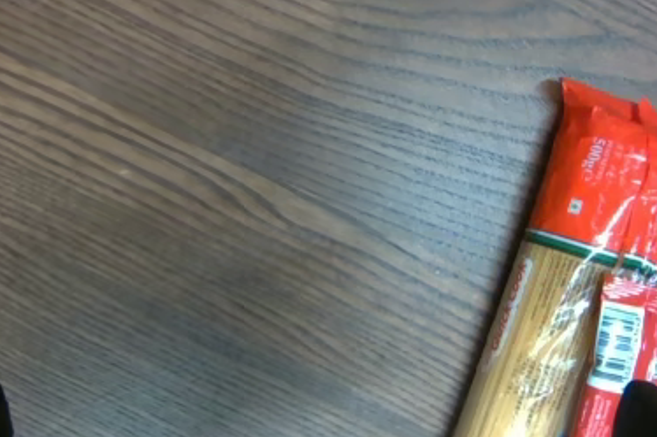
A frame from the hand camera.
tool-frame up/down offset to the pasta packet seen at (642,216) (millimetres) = 24 down
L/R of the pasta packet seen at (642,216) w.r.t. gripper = right
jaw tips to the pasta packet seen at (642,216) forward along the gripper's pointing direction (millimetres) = 122
